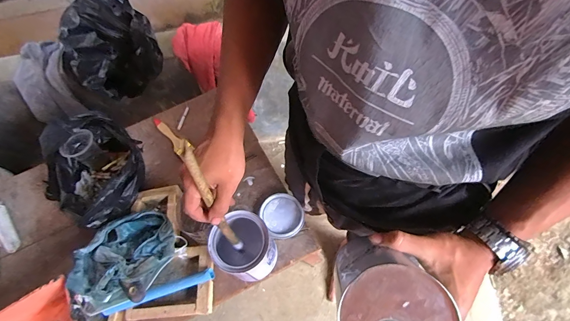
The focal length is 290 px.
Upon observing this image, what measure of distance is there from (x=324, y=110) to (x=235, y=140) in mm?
140

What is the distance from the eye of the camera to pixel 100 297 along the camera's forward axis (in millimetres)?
474

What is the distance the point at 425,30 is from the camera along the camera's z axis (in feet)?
0.592

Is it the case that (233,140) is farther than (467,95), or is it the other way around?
(233,140)

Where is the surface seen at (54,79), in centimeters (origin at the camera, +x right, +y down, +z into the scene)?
(-68.2, -24.0, 83.4)

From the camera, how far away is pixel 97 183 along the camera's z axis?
0.635 metres

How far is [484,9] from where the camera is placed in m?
0.161

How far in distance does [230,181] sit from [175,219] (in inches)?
12.33

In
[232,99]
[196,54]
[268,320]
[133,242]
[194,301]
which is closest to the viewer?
[232,99]

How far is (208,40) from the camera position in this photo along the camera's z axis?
0.823 metres

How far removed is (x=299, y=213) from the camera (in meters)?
0.616

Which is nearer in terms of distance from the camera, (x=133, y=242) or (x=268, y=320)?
(x=133, y=242)

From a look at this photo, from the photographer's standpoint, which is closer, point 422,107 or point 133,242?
point 422,107

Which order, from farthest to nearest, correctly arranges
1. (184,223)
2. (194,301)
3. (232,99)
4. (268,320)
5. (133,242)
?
1. (268,320)
2. (184,223)
3. (133,242)
4. (194,301)
5. (232,99)

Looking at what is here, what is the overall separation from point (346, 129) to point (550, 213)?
0.725ft

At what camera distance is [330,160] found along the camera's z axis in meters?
0.332

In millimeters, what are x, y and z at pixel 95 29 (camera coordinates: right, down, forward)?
(-451, -313, 676)

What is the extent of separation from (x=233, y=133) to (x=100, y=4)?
23.83 inches

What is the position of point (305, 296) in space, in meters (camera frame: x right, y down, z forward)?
(0.072, 0.479, 1.028)

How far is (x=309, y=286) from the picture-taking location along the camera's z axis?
103.8cm

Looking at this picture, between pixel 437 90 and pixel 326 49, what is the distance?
0.086 meters

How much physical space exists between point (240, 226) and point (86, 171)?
1.311 ft

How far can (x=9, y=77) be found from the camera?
84.3 centimetres
